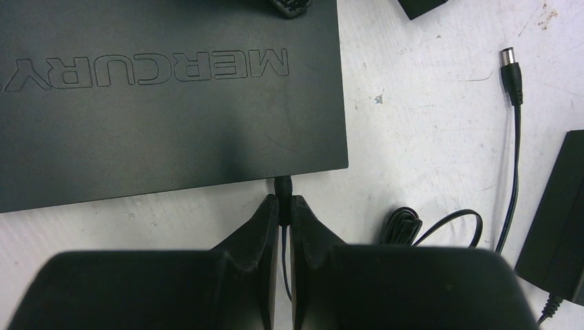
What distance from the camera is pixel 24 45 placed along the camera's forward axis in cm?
11.0

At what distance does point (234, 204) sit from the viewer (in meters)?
0.153

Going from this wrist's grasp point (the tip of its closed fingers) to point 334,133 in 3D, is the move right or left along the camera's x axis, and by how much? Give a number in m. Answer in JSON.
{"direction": "right", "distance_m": 0.023}

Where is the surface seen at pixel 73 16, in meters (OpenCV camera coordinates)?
(-0.083, -0.057, 0.113)

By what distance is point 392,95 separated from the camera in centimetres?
16.7

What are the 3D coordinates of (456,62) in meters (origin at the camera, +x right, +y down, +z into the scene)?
(0.098, -0.060, 0.174)

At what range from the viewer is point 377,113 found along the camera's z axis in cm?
16.6

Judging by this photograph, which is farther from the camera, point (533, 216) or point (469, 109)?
point (533, 216)

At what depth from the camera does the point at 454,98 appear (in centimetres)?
17.6

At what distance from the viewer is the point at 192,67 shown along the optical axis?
0.122 m

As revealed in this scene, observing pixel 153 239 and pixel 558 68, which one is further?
pixel 558 68

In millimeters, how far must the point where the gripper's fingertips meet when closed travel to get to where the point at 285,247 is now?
26

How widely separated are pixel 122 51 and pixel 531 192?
0.249 metres

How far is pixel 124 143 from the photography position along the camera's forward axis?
11.8 cm

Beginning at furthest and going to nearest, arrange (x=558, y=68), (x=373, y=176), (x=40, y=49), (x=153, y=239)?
(x=558, y=68) > (x=373, y=176) > (x=153, y=239) > (x=40, y=49)

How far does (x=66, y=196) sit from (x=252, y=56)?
93 millimetres

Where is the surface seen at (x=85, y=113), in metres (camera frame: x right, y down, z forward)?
(-0.079, -0.020, 0.115)

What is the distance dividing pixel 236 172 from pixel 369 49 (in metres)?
0.098

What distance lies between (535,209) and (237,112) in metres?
0.208

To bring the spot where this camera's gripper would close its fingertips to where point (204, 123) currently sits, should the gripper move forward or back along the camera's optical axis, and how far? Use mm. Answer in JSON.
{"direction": "back", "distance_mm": 25}

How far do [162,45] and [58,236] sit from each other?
0.100 m

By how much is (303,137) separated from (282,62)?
0.034 metres

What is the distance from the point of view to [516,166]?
7.08 inches

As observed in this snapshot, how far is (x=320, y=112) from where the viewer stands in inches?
5.29

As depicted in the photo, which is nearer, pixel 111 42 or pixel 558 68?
pixel 111 42

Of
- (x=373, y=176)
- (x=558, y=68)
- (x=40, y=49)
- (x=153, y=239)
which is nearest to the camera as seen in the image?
(x=40, y=49)

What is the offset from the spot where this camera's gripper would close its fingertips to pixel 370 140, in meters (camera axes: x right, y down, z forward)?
(0.048, -0.032, 0.017)
